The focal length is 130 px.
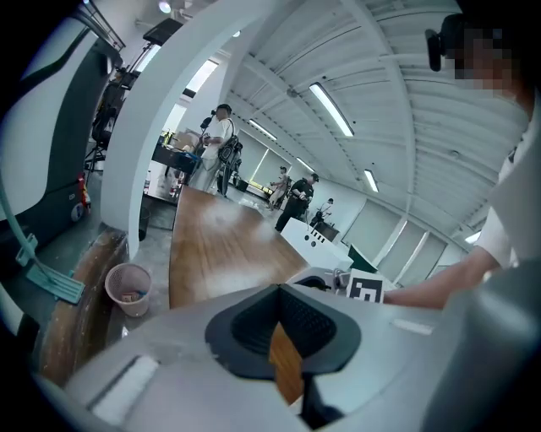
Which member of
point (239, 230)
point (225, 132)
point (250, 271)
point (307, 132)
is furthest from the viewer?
point (307, 132)

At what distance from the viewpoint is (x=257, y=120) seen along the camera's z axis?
3701mm

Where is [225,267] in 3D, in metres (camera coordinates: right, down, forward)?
(-0.139, 0.139, 0.333)

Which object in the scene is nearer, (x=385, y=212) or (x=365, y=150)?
(x=365, y=150)

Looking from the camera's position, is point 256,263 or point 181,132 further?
point 181,132

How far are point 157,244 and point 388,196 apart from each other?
17.943 feet

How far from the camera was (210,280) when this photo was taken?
0.268 metres

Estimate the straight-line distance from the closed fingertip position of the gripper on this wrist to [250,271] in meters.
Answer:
0.302

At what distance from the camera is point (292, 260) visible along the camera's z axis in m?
0.589

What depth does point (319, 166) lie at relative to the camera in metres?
4.746

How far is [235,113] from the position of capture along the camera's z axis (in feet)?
13.394

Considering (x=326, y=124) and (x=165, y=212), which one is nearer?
(x=165, y=212)

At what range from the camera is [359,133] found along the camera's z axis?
6.861 feet

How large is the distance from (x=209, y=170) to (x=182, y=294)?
66.84 inches

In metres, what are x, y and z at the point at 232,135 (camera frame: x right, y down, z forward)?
(-0.574, -1.126, 1.489)

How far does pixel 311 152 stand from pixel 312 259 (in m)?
3.991

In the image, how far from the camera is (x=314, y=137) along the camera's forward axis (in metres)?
3.334

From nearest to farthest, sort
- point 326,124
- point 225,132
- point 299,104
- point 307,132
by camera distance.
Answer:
point 225,132, point 299,104, point 326,124, point 307,132

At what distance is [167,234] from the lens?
119.8 cm

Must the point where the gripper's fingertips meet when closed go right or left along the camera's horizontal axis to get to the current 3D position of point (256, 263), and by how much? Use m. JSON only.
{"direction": "left", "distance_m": 0.072}

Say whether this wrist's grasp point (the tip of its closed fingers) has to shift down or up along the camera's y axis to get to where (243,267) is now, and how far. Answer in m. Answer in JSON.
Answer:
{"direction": "down", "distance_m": 0.097}

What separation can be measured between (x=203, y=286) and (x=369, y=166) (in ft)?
13.713

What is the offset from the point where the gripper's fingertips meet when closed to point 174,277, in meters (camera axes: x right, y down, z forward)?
(-0.222, 0.072, 0.107)

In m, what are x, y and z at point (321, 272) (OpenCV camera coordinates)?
(0.098, 0.114, 0.247)

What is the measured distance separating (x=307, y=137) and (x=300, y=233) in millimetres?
3092

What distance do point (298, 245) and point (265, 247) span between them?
2046mm

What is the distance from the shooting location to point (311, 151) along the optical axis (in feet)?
14.151
